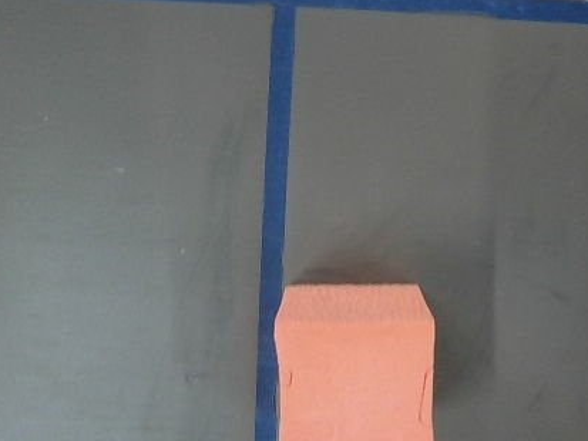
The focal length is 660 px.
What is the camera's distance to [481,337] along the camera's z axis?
0.293m

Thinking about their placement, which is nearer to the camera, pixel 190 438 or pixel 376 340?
pixel 376 340

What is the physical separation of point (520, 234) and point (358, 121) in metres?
0.087

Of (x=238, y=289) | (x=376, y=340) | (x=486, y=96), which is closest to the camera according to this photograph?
(x=376, y=340)

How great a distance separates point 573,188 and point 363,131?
0.095 m

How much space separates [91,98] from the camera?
0.965 ft

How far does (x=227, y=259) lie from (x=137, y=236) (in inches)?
1.60

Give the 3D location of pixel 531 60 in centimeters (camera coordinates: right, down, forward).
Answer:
(10.2, -6.9, 27.6)

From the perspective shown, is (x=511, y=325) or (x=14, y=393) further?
(x=14, y=393)

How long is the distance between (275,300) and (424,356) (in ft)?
0.271

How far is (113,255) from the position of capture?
11.90 inches

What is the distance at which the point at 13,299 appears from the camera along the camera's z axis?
309 millimetres

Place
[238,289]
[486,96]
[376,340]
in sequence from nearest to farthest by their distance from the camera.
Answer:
1. [376,340]
2. [486,96]
3. [238,289]

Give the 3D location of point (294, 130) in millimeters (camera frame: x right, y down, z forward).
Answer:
(0, -39, 288)

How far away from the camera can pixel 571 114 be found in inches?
10.90

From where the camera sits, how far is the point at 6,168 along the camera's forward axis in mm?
301

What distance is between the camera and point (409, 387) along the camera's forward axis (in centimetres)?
24.2

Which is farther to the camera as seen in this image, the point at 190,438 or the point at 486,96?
the point at 190,438

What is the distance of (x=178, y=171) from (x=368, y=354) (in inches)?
4.62

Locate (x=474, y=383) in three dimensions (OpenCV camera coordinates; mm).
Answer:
(83, 75, 296)

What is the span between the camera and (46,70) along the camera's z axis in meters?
0.294

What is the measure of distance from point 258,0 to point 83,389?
0.624 feet

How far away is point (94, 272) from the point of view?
0.304 meters
